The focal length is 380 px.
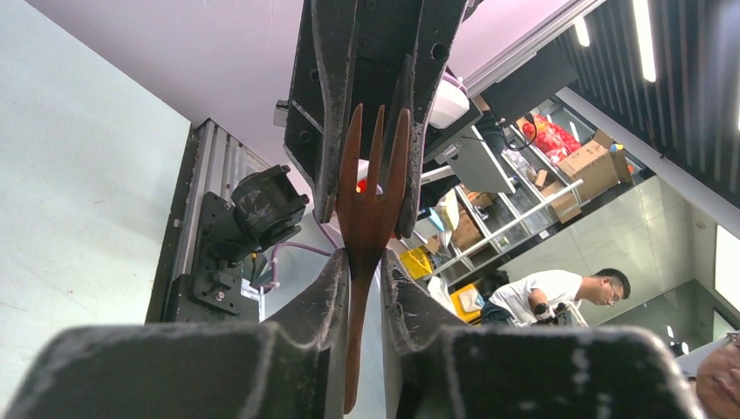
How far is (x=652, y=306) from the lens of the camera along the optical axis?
14.076ft

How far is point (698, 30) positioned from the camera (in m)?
2.784

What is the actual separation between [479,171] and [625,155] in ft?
12.594

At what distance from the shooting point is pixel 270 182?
1.468 feet

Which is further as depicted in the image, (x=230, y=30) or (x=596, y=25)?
(x=596, y=25)

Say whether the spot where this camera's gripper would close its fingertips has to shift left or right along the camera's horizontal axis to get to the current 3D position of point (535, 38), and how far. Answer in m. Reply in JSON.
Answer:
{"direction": "right", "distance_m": 0.345}

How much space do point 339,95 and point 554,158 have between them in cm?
476.4

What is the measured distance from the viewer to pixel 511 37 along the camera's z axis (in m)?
0.785

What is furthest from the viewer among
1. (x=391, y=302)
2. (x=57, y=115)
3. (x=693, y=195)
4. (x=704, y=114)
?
(x=693, y=195)

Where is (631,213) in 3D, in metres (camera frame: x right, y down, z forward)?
(2.900, 0.026, 4.156)

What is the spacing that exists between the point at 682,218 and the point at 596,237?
871 millimetres

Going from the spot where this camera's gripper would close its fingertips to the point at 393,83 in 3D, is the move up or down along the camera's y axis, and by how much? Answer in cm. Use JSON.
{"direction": "up", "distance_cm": 8.1}

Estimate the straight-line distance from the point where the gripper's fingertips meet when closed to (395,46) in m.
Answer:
0.102

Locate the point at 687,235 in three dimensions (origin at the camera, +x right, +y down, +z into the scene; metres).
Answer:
(3.475, 0.266, 4.091)

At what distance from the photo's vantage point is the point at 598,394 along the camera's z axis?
30mm

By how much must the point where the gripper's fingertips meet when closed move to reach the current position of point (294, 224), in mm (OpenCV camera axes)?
(-98, 0, 334)

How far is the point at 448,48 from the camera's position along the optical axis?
0.527ft

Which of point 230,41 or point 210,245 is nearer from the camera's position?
point 210,245

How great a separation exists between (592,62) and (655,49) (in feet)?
2.891

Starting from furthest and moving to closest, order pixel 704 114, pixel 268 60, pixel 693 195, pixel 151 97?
pixel 693 195 → pixel 704 114 → pixel 268 60 → pixel 151 97

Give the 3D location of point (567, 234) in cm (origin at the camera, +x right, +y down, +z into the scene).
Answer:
(228.4, 27.1, 435.4)

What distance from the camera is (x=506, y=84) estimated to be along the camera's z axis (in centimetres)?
101.2

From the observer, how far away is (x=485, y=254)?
4636 millimetres

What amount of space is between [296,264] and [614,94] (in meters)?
4.596

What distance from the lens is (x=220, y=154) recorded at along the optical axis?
2.243ft

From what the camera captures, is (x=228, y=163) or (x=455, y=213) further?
(x=455, y=213)

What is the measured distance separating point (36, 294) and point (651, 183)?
16.404 feet
